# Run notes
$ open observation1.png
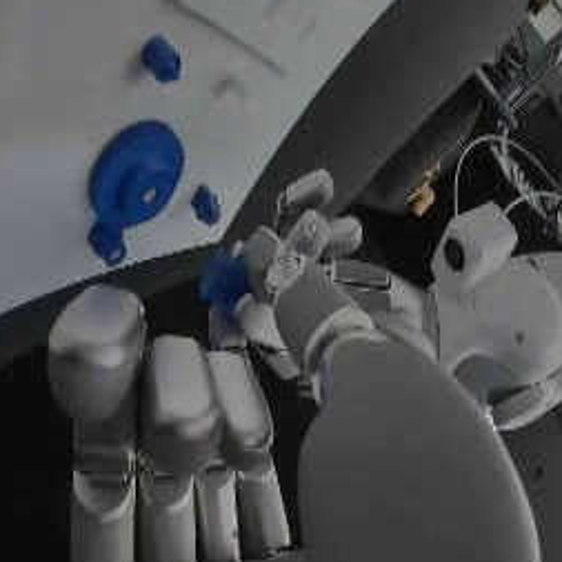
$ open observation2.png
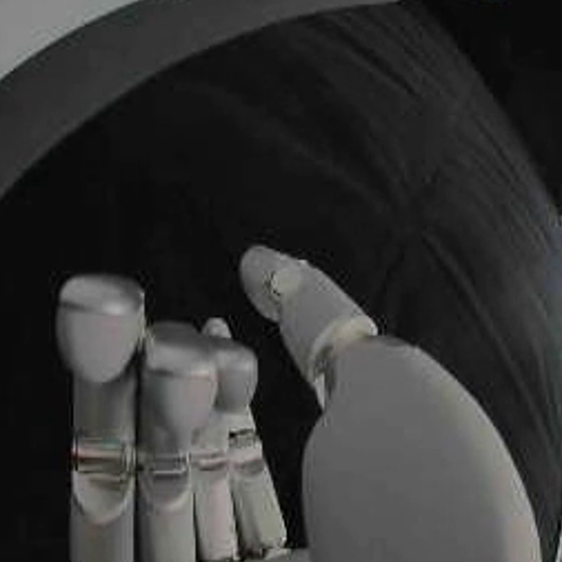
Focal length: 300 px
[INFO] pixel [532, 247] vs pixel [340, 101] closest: Pixel [340, 101].
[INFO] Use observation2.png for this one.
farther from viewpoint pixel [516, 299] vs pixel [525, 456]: Pixel [516, 299].
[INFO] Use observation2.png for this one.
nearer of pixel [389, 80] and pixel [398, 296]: Pixel [398, 296].
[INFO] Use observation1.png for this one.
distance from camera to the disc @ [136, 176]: 15.5 centimetres.
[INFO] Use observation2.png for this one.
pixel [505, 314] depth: 109.2 centimetres.
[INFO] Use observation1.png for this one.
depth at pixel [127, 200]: 15.8 centimetres.
